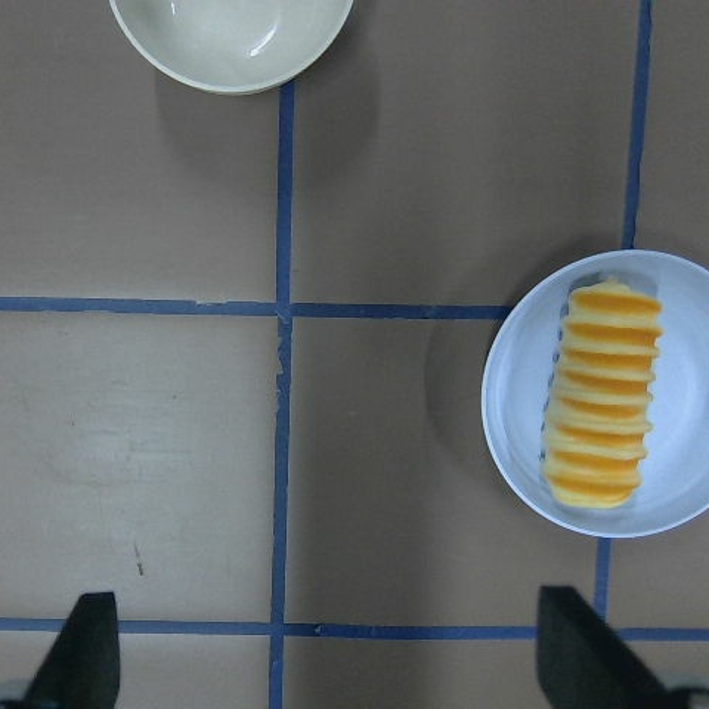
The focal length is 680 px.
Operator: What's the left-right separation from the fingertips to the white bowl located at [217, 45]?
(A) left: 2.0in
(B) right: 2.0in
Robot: (A) left: 2.0in
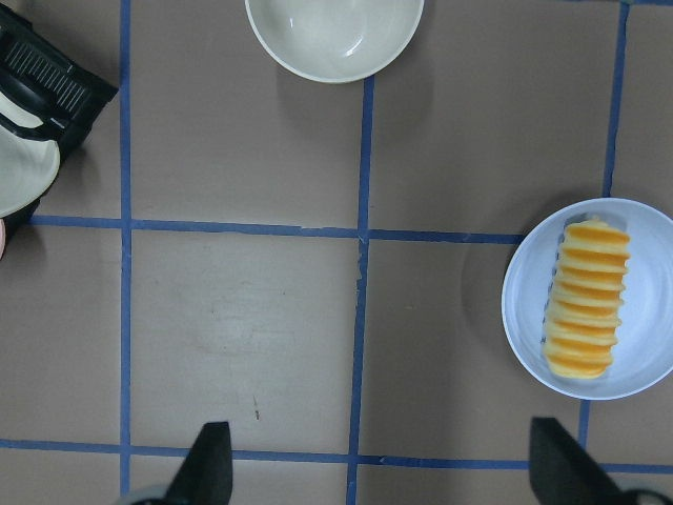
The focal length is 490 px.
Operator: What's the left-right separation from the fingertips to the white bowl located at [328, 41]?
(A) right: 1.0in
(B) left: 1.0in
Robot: (B) left: 1.0in
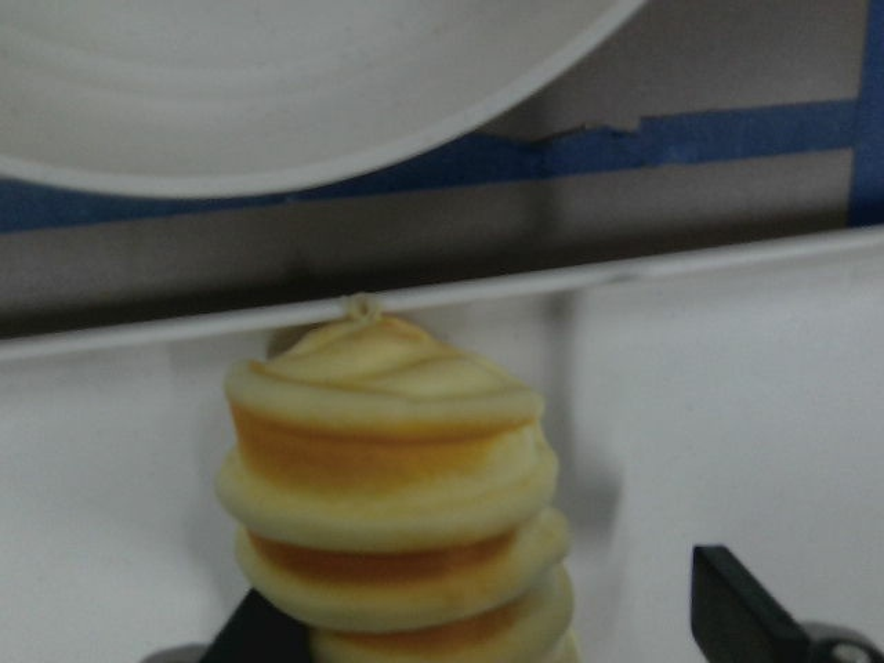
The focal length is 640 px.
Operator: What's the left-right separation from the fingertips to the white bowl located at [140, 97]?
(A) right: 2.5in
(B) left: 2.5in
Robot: (B) left: 2.5in
